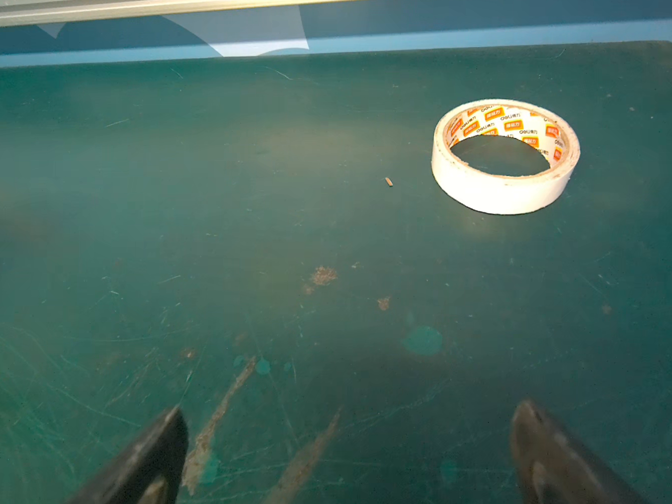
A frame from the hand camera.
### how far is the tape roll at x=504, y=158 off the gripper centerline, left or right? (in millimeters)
126 to the right

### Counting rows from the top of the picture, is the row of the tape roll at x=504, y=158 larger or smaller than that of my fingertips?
smaller

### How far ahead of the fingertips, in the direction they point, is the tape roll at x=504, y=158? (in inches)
7.4

